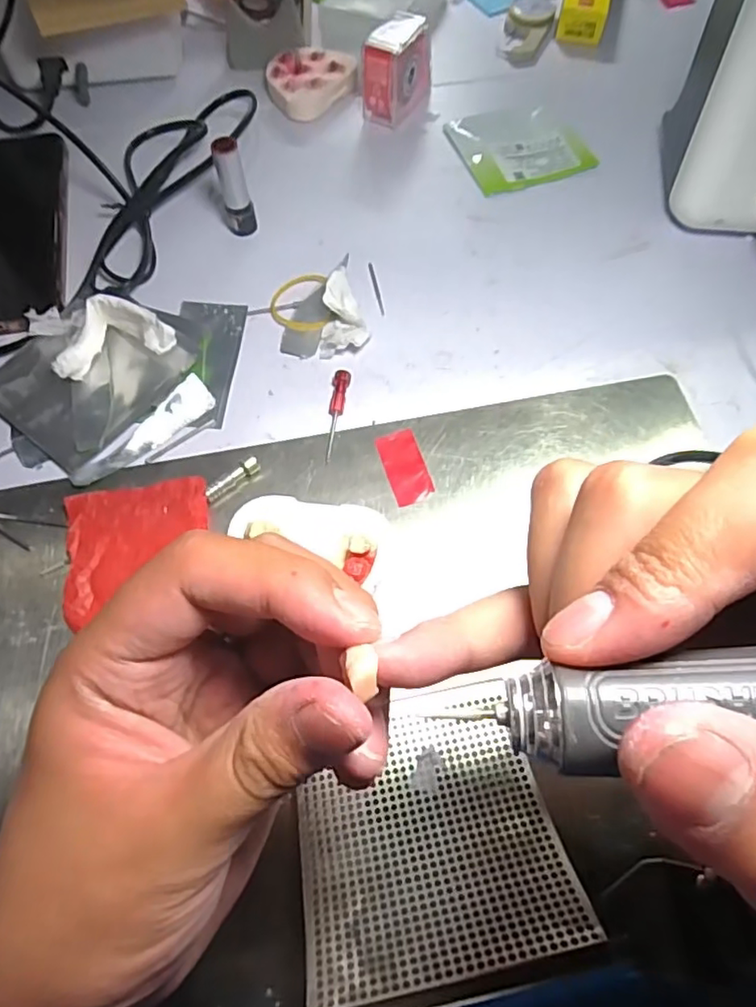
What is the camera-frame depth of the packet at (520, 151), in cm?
43.6
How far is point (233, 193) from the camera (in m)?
0.371
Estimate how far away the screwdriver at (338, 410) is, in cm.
33.6
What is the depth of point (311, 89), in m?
0.448
